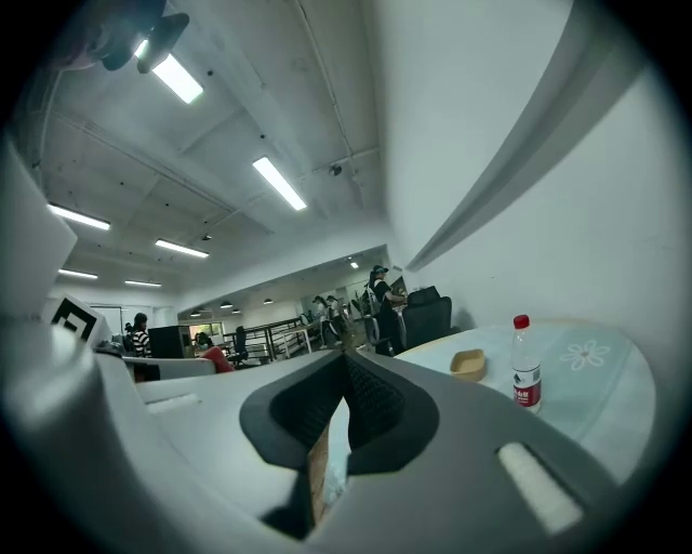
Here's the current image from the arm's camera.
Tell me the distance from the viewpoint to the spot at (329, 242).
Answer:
378 cm
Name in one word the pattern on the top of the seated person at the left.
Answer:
Stripes
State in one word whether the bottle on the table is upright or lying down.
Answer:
Upright
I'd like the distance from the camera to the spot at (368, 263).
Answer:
536 cm
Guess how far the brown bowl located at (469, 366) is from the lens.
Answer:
48 cm
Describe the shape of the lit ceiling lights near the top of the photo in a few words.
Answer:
Long, thin rectangles
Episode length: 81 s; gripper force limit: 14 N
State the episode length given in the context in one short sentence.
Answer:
The episode length is 81 s.
